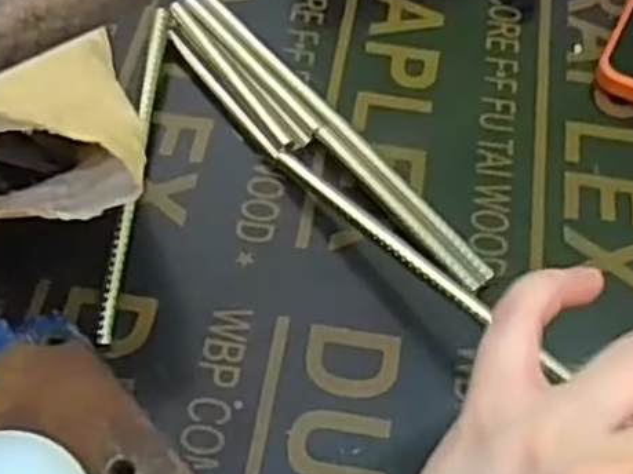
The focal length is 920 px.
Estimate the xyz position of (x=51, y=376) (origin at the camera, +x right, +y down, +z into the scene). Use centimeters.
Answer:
(-9.1, 4.8, 31.8)

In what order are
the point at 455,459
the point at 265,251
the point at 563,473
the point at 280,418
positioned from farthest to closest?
the point at 265,251 → the point at 280,418 → the point at 455,459 → the point at 563,473

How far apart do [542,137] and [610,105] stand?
0.04 m

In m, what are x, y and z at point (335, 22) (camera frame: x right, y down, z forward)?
(0.010, -0.107, 0.453)

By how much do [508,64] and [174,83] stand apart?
161 mm

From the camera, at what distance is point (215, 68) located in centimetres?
42.2

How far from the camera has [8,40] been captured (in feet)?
0.52

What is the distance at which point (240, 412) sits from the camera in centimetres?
34.6

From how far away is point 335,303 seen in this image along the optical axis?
37.5 centimetres

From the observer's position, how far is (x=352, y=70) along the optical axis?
437 mm

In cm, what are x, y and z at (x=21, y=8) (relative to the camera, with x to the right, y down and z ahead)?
(-5.0, -3.9, 15.6)

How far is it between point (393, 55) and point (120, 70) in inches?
5.14

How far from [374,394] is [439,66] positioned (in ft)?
0.56

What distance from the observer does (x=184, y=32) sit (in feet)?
1.42

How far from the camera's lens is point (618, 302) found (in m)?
0.37

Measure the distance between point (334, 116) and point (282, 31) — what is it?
0.07 meters

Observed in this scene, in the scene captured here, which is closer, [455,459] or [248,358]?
[455,459]

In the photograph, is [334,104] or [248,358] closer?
[248,358]

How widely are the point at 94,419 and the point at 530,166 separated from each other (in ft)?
0.71

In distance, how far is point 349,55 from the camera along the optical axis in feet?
1.45

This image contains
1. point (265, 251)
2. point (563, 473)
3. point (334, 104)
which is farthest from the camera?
point (334, 104)

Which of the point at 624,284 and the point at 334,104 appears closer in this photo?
the point at 624,284

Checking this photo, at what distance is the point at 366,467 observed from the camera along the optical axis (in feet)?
1.10
